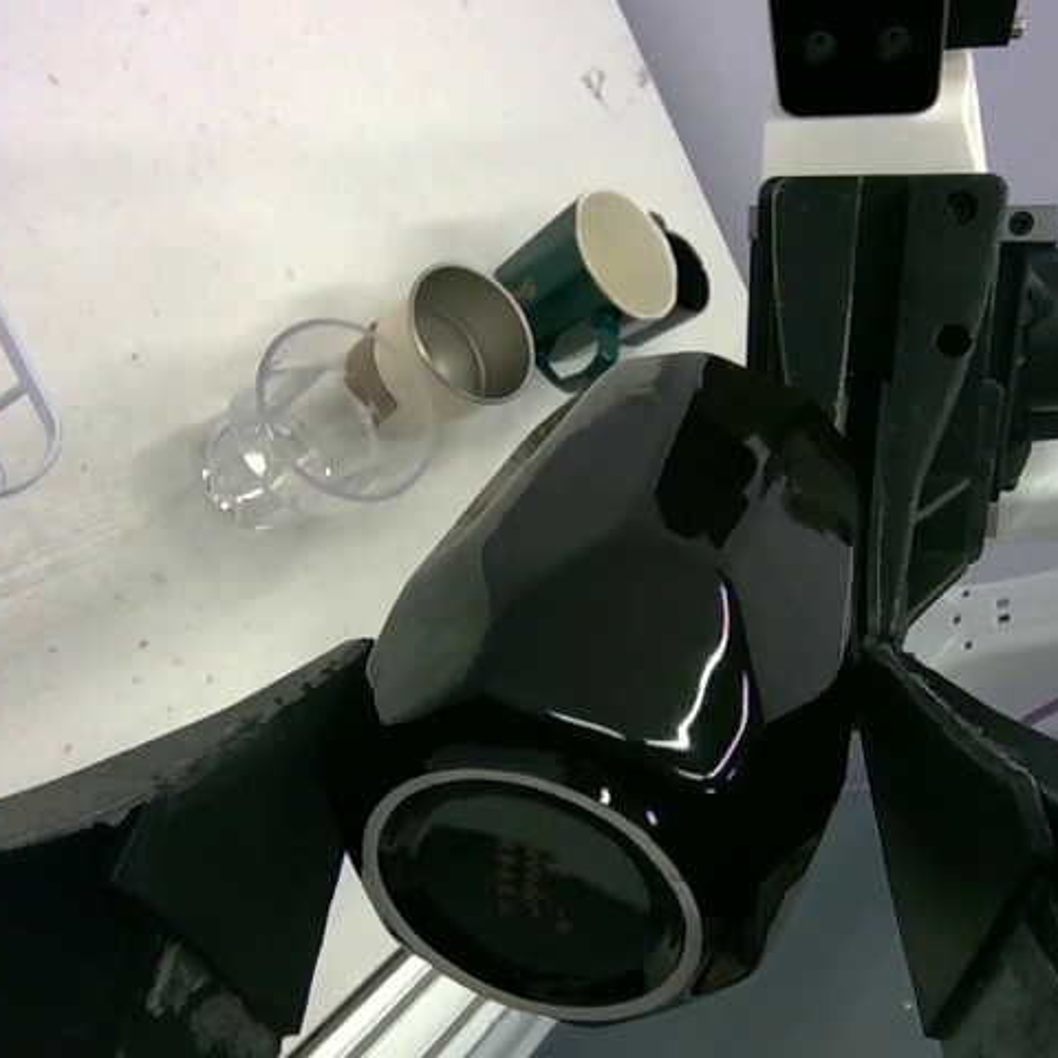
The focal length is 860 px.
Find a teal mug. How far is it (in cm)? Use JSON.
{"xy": [591, 276], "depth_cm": 48.6}
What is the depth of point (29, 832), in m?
0.07
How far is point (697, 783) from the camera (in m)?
0.10
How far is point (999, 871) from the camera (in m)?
0.07
